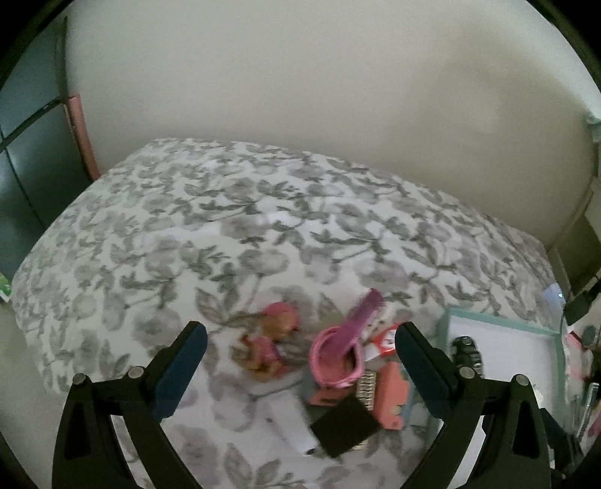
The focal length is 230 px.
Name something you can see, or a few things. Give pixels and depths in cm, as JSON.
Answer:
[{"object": "coral toy", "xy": [393, 399], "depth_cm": 17.8}, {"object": "black square", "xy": [344, 421], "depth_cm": 14.7}, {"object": "floral bedcover", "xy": [240, 226], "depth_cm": 33.4}, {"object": "red tube", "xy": [386, 339], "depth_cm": 22.0}, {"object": "purple comb", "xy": [360, 321], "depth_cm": 20.3}, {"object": "pink doll", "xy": [272, 339], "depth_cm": 21.4}]

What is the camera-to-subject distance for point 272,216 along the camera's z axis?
356 mm

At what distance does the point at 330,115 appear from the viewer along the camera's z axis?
1.489 feet

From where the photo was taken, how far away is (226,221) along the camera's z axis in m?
0.334

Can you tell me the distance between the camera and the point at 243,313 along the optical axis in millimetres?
254

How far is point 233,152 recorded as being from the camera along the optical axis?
0.507 metres

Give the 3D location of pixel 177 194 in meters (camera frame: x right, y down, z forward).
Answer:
(-0.241, -0.127, 0.398)

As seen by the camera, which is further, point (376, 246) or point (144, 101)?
point (144, 101)

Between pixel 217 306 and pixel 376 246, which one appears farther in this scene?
pixel 376 246

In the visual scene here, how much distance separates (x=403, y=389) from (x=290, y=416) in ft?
0.368

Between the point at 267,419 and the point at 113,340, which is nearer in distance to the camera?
the point at 267,419

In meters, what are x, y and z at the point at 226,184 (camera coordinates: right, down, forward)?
(-0.142, -0.142, 0.416)

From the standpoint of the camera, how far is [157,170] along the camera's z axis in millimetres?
468

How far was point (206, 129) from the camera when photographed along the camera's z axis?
0.578 metres

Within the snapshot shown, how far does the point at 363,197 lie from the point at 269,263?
0.220 m

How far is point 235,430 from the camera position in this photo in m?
0.171

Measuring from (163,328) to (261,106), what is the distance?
0.536 m

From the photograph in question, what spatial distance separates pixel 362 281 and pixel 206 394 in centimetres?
22.6
